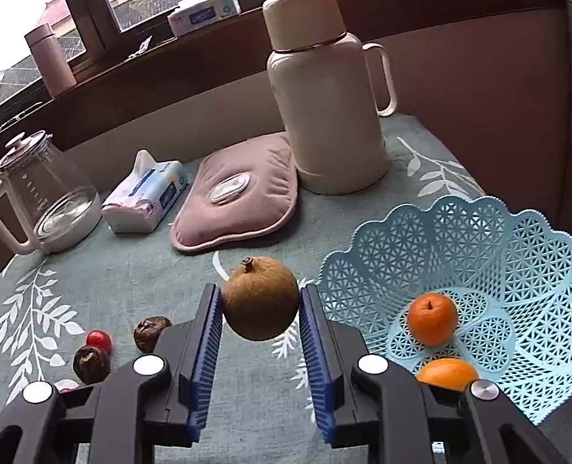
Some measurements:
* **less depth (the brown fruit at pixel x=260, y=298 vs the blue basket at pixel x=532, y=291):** the brown fruit
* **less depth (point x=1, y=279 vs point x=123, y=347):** point x=123, y=347
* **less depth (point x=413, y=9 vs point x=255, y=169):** point x=255, y=169
